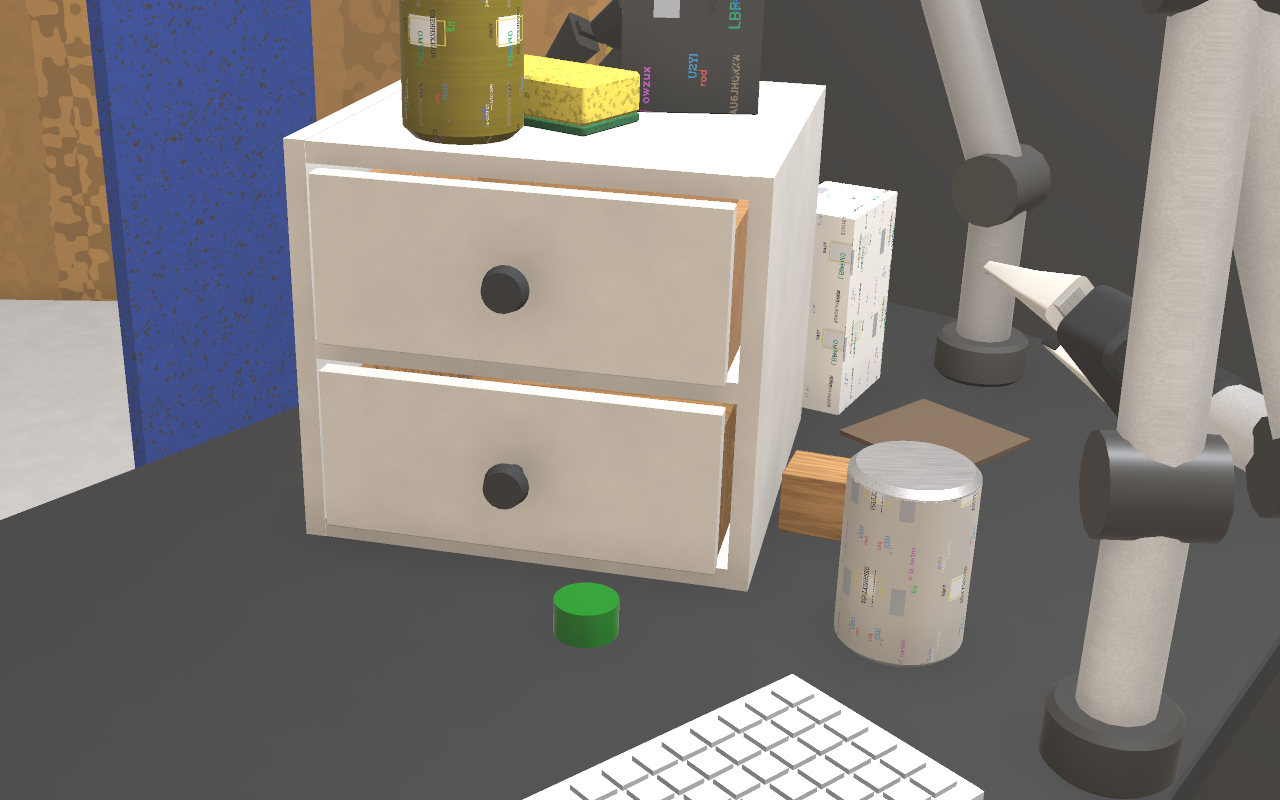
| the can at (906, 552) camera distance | 33 inches. |
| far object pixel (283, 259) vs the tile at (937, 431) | Pixel (283, 259). |
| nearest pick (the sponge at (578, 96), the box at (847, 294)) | The sponge. |
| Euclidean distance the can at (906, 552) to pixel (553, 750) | 9 inches. |
